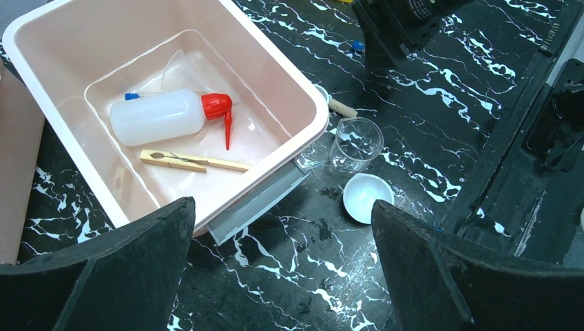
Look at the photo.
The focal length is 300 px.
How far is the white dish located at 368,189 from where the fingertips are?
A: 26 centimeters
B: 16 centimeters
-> A
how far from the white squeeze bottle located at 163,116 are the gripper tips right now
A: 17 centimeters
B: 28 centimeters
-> B
